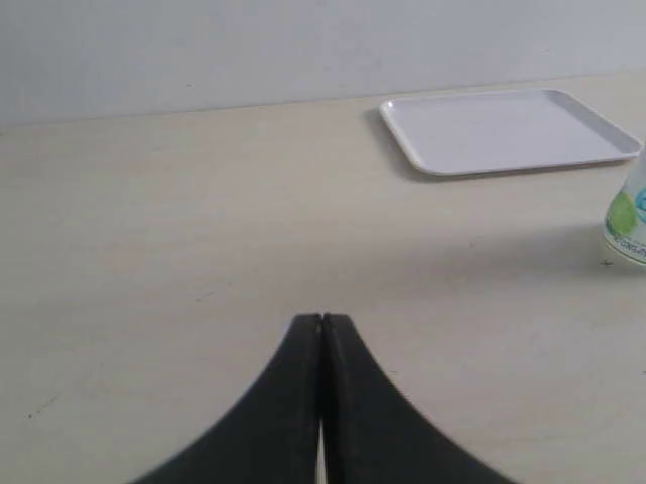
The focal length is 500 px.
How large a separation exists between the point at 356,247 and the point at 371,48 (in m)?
0.349

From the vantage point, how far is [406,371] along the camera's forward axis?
319 millimetres

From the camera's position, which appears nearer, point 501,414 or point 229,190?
point 501,414

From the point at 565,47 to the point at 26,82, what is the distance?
2.350 feet

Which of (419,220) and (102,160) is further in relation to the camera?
(102,160)

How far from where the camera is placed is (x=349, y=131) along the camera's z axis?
600 millimetres

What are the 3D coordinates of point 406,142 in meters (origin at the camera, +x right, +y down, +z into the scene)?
(0.097, -0.087, 0.564)

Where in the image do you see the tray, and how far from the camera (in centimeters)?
[506,131], 59.3 centimeters

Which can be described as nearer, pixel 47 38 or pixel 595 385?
pixel 595 385

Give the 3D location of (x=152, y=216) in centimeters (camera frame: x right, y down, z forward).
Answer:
(-15.6, -0.3, 46.2)

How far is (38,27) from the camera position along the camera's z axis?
57.2cm

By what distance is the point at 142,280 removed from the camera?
39.2 cm

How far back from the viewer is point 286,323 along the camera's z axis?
0.352 meters

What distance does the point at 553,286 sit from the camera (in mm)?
379

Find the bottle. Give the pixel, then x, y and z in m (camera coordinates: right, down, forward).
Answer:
(628, 217), at (0.234, -0.002, 0.383)

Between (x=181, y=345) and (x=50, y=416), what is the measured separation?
0.084 m

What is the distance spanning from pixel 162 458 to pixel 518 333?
0.783 ft

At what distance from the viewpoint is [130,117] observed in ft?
2.110

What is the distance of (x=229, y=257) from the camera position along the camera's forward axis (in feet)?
1.353
